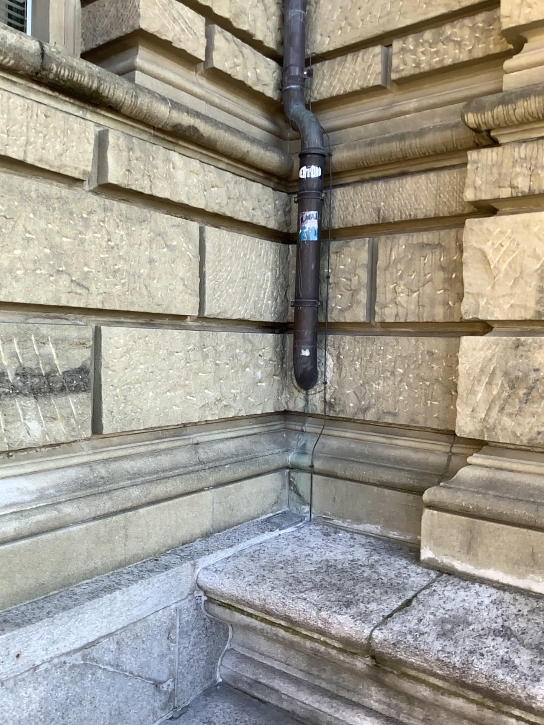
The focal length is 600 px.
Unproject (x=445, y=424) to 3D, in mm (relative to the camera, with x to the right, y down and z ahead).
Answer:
(838, 338, 2887)

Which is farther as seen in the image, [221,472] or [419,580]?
[221,472]

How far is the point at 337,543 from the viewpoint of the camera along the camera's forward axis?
110 inches

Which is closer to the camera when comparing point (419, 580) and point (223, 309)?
point (419, 580)

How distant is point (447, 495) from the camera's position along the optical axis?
101 inches

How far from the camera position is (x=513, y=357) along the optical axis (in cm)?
245

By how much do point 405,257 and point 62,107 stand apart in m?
1.69

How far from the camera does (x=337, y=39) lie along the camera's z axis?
10.9 ft

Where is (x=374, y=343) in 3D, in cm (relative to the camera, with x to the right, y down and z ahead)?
(53, -6, 309)

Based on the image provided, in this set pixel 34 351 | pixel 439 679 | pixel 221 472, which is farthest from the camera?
pixel 221 472

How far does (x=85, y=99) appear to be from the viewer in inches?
92.5

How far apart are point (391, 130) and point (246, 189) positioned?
2.64ft

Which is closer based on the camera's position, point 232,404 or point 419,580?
point 419,580

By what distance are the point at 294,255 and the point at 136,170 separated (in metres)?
1.09

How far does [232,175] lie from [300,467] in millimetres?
1630

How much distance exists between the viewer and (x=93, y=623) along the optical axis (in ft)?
6.98

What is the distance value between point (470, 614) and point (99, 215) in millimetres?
2042

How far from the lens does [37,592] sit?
209cm

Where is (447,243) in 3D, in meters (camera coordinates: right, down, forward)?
(0.84, -0.53, 2.86)

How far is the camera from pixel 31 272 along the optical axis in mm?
2131

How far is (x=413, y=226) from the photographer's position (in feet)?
9.75

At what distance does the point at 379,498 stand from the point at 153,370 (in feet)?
4.18

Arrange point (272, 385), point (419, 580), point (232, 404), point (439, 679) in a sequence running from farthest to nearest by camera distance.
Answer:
point (272, 385) > point (232, 404) > point (419, 580) > point (439, 679)
